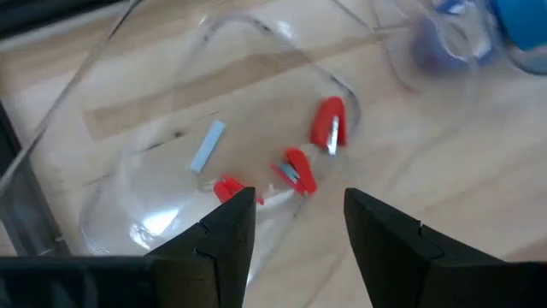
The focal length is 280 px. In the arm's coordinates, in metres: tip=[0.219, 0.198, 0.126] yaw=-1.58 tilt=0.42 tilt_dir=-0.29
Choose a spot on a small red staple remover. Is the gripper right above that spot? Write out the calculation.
Small red staple remover: pixel (293, 169)
Spot straight below the gripper: (270, 187)
Gap right in the picture: about 0.019 m
Gap up in the picture: about 0.014 m
Picture right, in the arm's axes = (cos(yaw), sin(yaw)) = (cos(-1.58), sin(-1.58)) = (-0.009, -1.000)
Picture up, in the arm's axes = (-sin(yaw), cos(yaw)) = (1.000, -0.009)
Move = gap right * picture right + gap up * picture up = 0.019 * (-0.009, -1.000) + 0.014 * (1.000, -0.009) = (0.014, -0.019) m
New position = tip + move = (0.219, 0.198) + (0.014, -0.019) = (0.233, 0.179) m
Length of the move = sqrt(0.014^2 + (-0.019)^2) = 0.024 m
Lined up (within 0.02 m)? 0.024 >= 0.02, so no
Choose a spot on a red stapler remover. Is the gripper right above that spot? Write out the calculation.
Red stapler remover: pixel (327, 137)
Spot straight below the gripper: (270, 187)
Gap right in the picture: about 0.048 m
Gap up in the picture: about 0.041 m
Picture right, in the arm's axes = (cos(yaw), sin(yaw)) = (cos(-1.58), sin(-1.58)) = (-0.009, -1.000)
Picture up, in the arm's axes = (-sin(yaw), cos(yaw)) = (1.000, -0.009)
Move = gap right * picture right + gap up * picture up = 0.048 * (-0.009, -1.000) + 0.041 * (1.000, -0.009) = (0.041, -0.048) m
New position = tip + move = (0.219, 0.198) + (0.041, -0.048) = (0.260, 0.150) m
Length of the move = sqrt(0.041^2 + (-0.048)^2) = 0.063 m
Lined up (within 0.02 m)? 0.063 >= 0.02, so no
